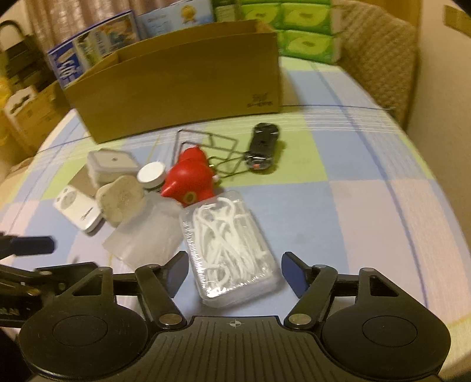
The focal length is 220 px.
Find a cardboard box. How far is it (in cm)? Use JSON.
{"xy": [211, 70], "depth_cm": 25.3}
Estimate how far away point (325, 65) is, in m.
0.440
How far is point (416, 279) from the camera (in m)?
0.137
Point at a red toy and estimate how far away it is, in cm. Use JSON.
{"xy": [188, 182], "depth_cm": 19.1}
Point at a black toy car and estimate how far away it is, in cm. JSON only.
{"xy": [259, 157], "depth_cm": 23.2}
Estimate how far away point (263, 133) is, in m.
0.247
